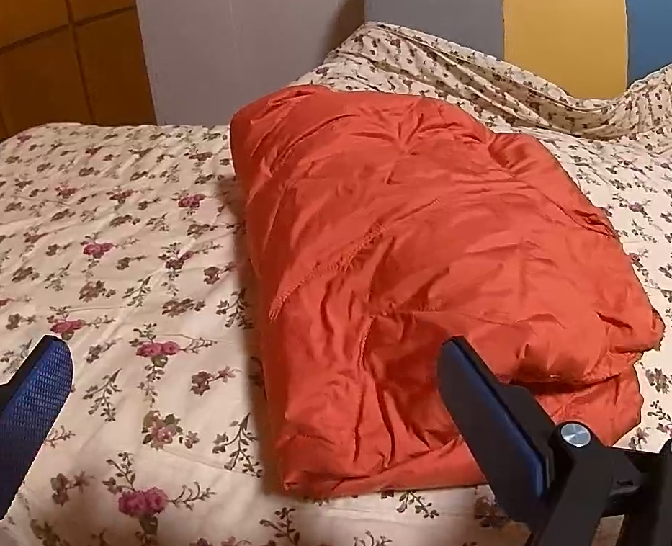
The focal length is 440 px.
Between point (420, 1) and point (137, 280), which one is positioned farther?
point (420, 1)

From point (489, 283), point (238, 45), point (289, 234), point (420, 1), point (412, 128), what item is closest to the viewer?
point (489, 283)

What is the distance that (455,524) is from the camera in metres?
0.222

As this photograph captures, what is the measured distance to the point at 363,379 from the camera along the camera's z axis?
23.2cm

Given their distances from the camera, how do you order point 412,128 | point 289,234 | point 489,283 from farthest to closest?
point 412,128, point 289,234, point 489,283

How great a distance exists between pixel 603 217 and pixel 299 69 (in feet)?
4.890

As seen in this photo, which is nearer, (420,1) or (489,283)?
(489,283)

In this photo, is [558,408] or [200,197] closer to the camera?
[558,408]

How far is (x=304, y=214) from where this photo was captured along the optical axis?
30.0 cm

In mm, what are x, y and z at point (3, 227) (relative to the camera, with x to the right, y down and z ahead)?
(-419, -49, 452)

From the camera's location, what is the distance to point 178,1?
1468 mm

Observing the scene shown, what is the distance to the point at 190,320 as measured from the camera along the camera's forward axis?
1.140 ft

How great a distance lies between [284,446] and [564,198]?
25.5 cm

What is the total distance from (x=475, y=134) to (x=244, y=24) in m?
1.465

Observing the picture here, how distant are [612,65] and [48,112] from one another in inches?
69.87

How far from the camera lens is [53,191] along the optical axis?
52.8 centimetres

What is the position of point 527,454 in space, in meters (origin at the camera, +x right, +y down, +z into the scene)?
(0.039, 0.036, 0.077)

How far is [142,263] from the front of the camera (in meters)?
0.403

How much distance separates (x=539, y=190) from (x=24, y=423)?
32.2 cm

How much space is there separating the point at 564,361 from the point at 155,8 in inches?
75.29

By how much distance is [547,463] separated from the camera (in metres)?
0.074

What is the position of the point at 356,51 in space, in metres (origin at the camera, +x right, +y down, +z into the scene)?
(0.074, -0.592, 1.105)

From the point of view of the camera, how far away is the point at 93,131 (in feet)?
2.284
